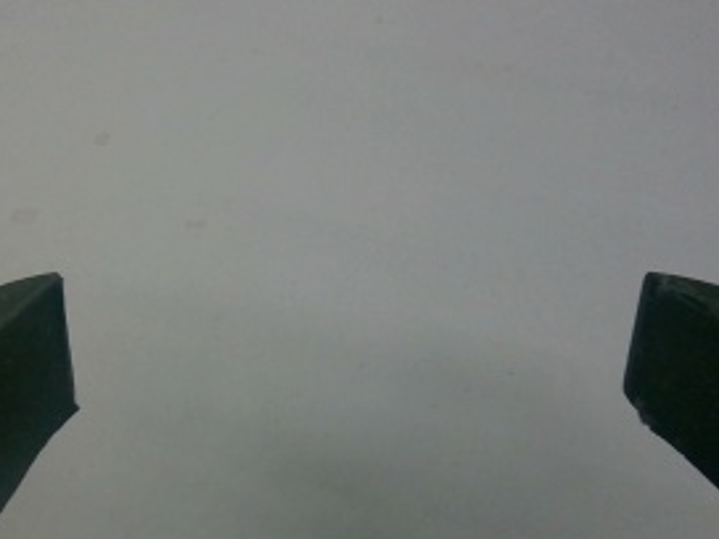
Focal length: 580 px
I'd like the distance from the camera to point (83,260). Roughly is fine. Maybe 7 inches.
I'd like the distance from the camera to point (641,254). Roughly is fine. Maybe 7 inches.
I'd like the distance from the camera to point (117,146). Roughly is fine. Maybe 8 inches.
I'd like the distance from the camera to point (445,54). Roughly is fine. Maybe 9 inches.
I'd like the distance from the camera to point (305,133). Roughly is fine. Maybe 8 inches.
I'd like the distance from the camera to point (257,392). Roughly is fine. Maybe 6 inches.
